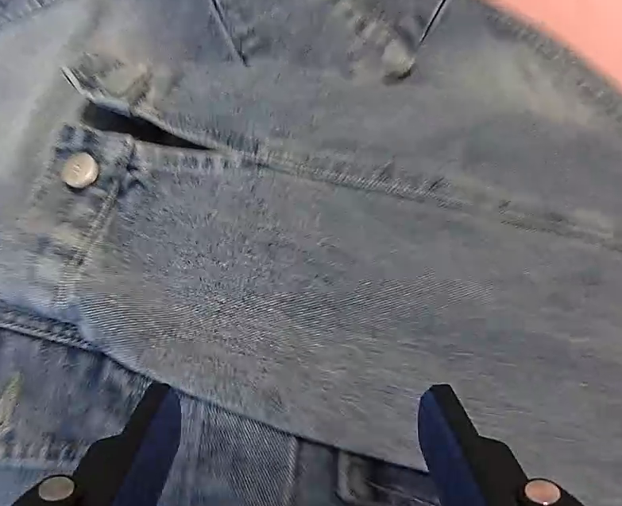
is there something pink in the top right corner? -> yes, there is
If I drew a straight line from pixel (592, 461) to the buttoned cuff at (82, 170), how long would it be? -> About 25.6 cm.
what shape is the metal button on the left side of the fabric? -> the button is round.
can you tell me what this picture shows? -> it's a close-up of faded blue denim clothing with a sleeve and a buttoned cuff, with two dark gripper fingers at the bottom edge and a bit of pink in the top right corner.
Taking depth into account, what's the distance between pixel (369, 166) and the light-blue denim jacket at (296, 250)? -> About 5.1 cm.
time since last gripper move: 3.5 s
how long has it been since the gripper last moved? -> it's been 3.5 seconds since the gripper last moved.
